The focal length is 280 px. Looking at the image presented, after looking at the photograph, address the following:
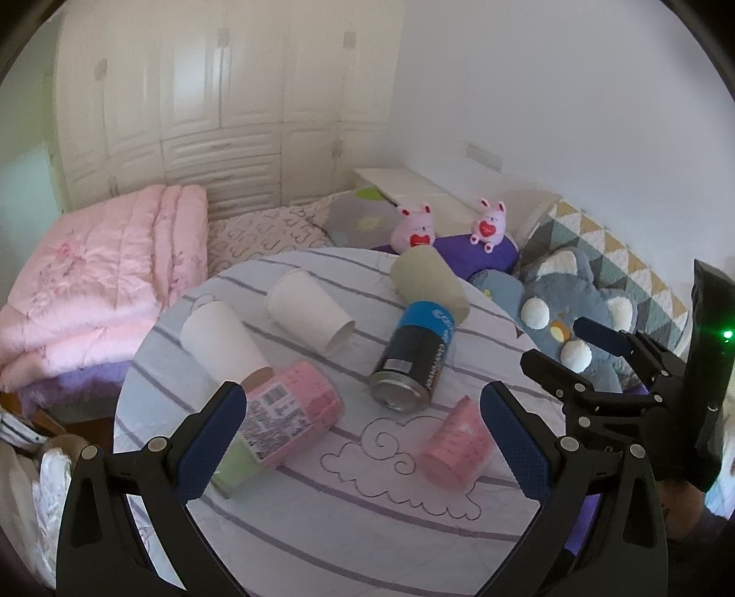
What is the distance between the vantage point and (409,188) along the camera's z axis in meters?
1.47

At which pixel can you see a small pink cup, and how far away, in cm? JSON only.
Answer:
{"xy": [457, 446], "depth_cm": 19.7}

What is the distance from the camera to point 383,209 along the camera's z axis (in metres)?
1.21

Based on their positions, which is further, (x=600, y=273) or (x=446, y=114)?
(x=446, y=114)

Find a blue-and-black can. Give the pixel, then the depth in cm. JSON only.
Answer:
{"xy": [416, 354], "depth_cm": 25.7}

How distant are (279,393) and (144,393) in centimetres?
17.9

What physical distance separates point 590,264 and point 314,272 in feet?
2.70

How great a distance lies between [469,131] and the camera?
1.20m

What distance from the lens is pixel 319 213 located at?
1.38 meters

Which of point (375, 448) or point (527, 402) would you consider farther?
point (527, 402)

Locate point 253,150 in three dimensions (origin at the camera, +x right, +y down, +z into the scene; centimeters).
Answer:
(-69.0, -96.4, 153.0)

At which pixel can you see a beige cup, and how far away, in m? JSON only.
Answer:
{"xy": [430, 280], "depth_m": 0.344}

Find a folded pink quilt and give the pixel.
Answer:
(97, 285)

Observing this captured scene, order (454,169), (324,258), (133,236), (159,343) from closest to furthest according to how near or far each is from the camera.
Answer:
(159,343) → (324,258) → (133,236) → (454,169)

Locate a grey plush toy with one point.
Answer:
(570, 317)

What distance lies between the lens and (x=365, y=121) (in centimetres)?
170.2

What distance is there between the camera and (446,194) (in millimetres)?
1480

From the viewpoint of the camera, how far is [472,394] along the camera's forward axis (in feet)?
0.96

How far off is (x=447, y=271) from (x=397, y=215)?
2.923 ft

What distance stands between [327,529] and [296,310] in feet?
0.71

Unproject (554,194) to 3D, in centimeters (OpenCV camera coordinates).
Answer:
(76.7, -42.6, 87.8)

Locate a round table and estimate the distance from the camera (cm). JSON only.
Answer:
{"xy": [349, 519], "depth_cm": 18.6}

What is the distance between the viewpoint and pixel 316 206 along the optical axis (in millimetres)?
1499
